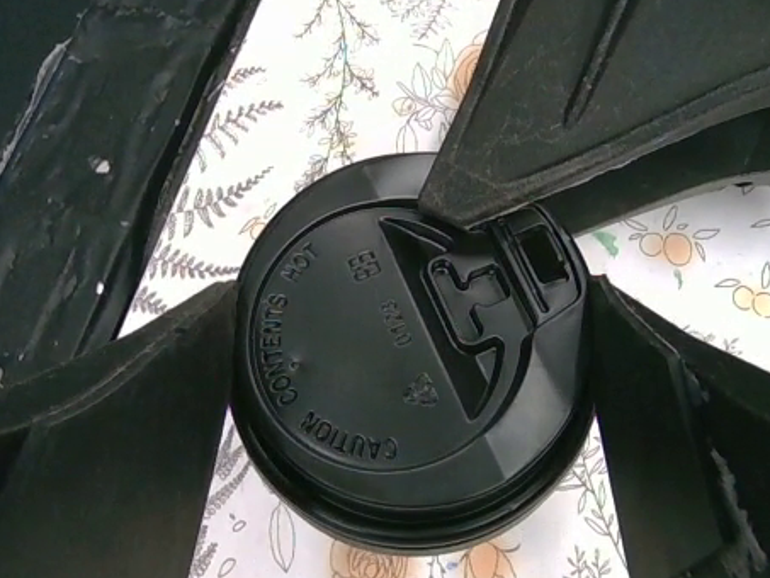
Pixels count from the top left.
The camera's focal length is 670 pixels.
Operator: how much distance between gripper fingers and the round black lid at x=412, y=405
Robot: 25 millimetres
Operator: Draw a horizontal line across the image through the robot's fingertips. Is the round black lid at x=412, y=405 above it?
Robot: no
